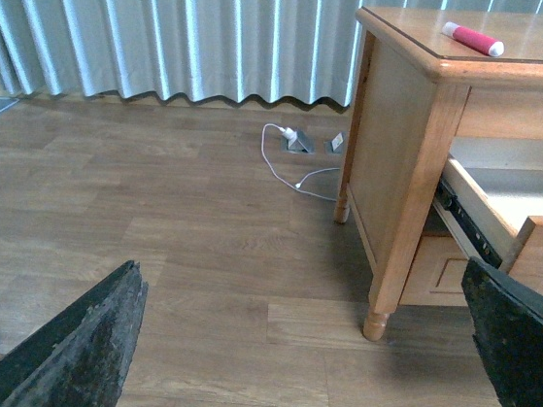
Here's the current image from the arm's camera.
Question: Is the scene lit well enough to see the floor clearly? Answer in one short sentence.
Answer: Yes, the lighting is bright enough to see the floor clearly.

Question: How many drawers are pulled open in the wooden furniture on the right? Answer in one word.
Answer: One

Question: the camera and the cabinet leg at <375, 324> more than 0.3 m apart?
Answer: Yep.

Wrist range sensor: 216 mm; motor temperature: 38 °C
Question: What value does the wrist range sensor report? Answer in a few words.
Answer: 216 mm

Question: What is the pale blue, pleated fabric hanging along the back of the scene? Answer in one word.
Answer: Curtain

